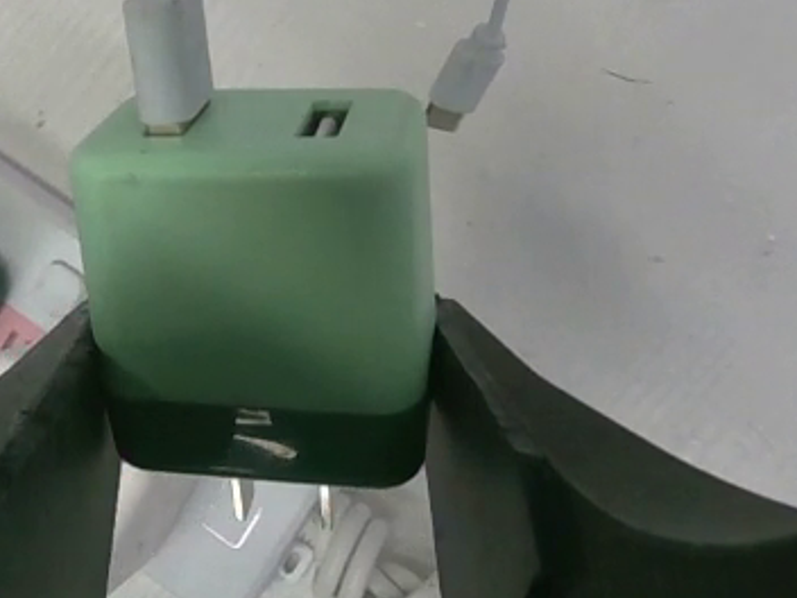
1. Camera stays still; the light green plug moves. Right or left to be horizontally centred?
right
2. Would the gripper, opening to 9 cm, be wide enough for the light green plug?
yep
